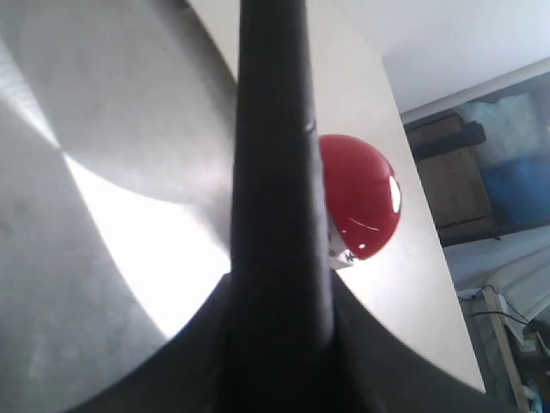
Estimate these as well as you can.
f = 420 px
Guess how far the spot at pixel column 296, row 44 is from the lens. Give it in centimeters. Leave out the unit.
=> 9.9
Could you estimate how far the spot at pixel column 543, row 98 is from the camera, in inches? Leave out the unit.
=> 70.9
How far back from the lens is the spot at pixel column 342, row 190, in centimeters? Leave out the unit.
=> 26.2
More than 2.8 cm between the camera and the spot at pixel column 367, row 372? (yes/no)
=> yes
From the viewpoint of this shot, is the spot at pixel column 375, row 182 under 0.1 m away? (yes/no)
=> no
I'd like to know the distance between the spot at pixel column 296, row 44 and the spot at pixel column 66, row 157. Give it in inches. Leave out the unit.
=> 4.1
